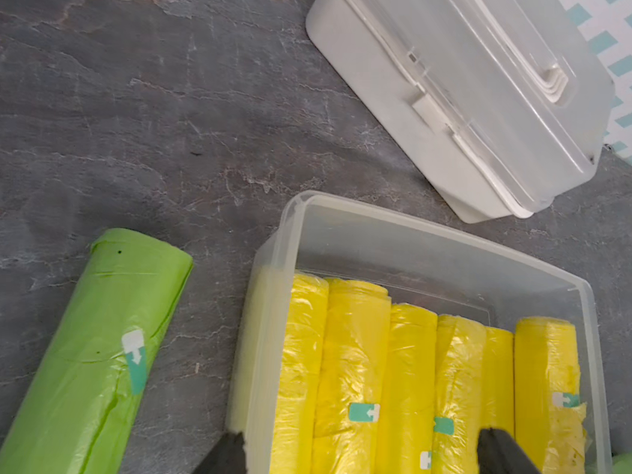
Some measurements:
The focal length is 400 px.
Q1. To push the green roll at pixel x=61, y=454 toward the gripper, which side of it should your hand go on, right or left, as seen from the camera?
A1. left

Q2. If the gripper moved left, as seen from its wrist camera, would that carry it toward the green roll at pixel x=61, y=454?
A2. yes

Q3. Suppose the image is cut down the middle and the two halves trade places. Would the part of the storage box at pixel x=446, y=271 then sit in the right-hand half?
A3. no

